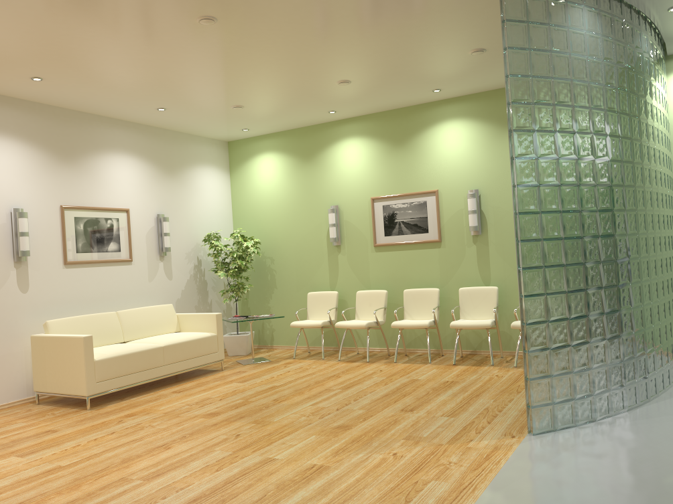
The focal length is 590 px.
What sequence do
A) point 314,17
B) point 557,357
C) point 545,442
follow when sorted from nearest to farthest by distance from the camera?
1. point 545,442
2. point 557,357
3. point 314,17

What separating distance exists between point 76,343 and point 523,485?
4.52 m

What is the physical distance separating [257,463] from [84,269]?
4.21 m

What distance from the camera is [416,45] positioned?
570 centimetres

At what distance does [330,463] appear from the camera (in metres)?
3.95

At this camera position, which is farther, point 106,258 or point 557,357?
point 106,258

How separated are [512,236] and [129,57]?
4809mm

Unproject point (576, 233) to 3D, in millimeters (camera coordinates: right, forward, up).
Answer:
(1804, 4472, 141)

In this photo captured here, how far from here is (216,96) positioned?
6.99m

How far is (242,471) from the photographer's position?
3.91 metres

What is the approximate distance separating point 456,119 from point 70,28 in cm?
472

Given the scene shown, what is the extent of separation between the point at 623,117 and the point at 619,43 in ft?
2.00

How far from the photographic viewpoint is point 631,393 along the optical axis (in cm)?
477

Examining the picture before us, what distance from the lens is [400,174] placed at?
8.15 metres

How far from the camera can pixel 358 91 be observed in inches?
282

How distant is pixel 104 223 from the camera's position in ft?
24.5

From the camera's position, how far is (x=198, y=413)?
5.52m

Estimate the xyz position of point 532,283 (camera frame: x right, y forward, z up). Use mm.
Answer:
(1418, 4297, -228)

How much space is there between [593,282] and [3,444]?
4.93 metres

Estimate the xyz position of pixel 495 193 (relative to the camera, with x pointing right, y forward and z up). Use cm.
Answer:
(201, 750, 74)

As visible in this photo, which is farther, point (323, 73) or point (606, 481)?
point (323, 73)

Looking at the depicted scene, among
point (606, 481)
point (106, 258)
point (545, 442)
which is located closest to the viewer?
point (606, 481)

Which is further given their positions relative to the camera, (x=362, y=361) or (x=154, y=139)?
(x=154, y=139)
